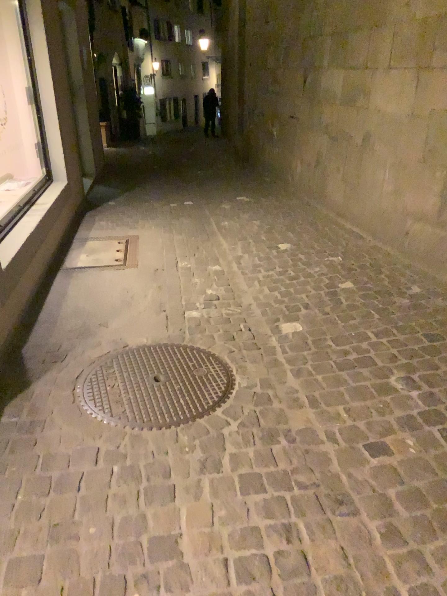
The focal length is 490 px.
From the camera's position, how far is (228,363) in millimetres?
2467

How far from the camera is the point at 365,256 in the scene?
3715 millimetres

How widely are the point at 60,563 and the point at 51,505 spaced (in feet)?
0.75

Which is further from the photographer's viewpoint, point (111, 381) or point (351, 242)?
point (351, 242)

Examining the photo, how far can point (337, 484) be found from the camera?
173 cm

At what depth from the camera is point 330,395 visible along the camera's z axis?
7.17 feet

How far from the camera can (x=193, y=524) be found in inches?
62.5

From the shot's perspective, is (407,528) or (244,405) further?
(244,405)

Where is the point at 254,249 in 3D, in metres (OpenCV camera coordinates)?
(0.25, -0.34, 4.01)

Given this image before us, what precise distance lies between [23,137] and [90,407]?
2522 millimetres

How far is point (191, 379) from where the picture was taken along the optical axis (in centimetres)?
233

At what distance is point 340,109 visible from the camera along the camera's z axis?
15.0ft

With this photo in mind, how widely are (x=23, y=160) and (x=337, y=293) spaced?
2.57m

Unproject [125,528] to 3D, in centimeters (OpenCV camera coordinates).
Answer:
(-31, 75, 157)

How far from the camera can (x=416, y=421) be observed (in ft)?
6.50

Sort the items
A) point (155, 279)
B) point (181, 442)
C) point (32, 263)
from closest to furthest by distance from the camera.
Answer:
point (181, 442)
point (32, 263)
point (155, 279)

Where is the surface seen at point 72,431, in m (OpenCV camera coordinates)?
(-0.61, 0.56, 1.99)

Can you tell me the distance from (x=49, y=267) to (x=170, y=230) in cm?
133

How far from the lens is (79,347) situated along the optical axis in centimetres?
262

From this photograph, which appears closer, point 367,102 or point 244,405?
point 244,405

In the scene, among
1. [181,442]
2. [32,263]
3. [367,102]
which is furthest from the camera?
[367,102]

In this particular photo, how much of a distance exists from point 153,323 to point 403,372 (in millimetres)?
1372

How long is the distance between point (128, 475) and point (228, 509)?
39 cm
